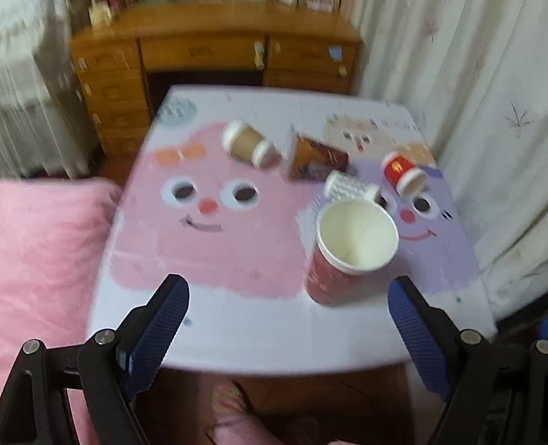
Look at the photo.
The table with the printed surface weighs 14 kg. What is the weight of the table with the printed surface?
The table with the printed surface weighs 14 kg.
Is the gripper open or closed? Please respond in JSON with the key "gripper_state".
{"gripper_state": "open"}
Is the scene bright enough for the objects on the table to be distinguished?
Yes, the scene is sufficiently bright for the objects on the table to be distinguished.
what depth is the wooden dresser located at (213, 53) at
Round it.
117 cm
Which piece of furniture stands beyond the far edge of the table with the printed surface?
A wooden piece of furniture with drawers stands beyond the far edge of the table.
